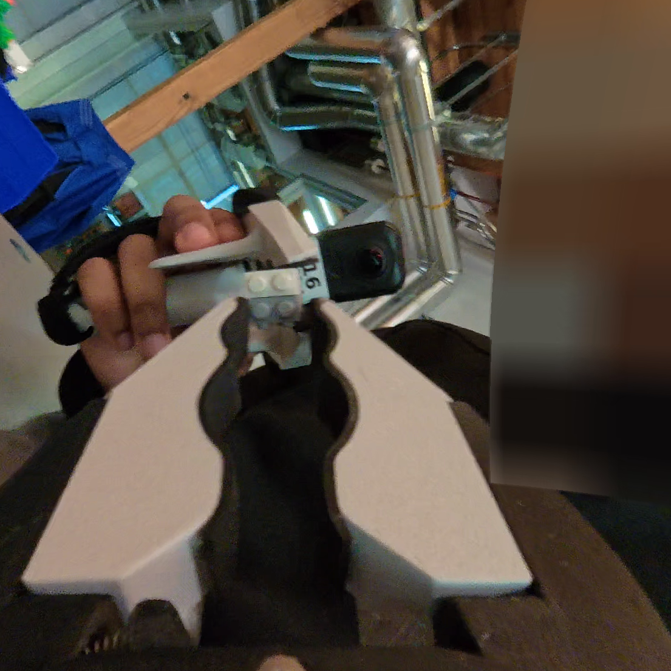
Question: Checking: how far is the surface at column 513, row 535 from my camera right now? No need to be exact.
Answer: 0.07 meters.

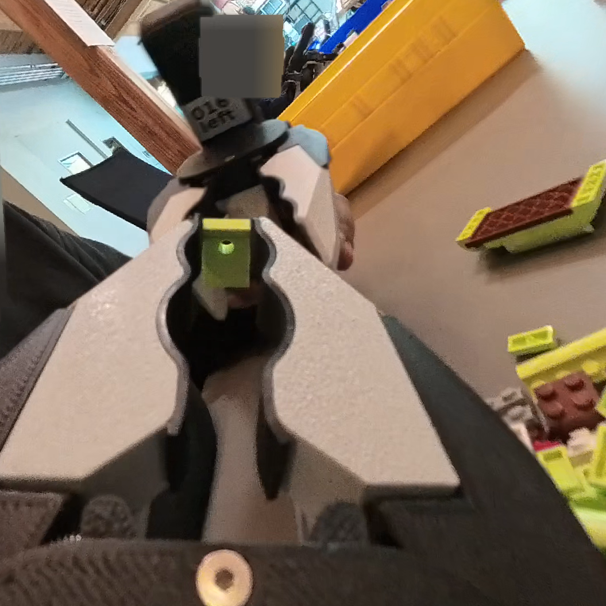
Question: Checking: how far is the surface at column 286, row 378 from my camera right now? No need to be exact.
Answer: 0.08 meters.

